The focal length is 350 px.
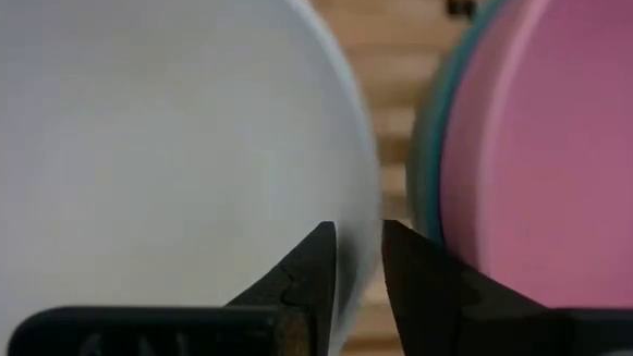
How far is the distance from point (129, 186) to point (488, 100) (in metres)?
0.13

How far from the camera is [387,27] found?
11.20 inches

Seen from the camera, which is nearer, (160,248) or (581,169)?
(581,169)

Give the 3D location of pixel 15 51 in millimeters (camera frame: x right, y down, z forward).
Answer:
(-107, -45, 126)

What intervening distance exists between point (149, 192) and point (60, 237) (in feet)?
0.12

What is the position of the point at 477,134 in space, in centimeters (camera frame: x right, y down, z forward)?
(3.4, -0.9, 7.4)

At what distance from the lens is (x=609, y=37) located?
4.10 inches

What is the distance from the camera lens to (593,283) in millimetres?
117

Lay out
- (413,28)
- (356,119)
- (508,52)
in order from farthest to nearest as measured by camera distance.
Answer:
(413,28)
(356,119)
(508,52)

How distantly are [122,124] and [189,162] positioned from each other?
30 millimetres

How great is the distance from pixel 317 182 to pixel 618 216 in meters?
0.11

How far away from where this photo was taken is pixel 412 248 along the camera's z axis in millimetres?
84

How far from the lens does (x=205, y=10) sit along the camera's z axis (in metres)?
0.12

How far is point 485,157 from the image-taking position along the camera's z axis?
7.2 cm

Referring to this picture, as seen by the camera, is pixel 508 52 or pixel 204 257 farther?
pixel 204 257

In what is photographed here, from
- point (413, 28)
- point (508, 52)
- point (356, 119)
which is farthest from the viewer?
point (413, 28)

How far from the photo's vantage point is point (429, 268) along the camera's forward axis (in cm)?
7.3

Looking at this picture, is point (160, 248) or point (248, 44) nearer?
point (248, 44)

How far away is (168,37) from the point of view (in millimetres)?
128

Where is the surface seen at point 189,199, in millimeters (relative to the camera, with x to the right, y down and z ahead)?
(-51, 9, 142)

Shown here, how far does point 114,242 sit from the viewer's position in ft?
0.46

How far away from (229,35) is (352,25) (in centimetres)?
18.9

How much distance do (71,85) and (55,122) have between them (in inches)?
0.61
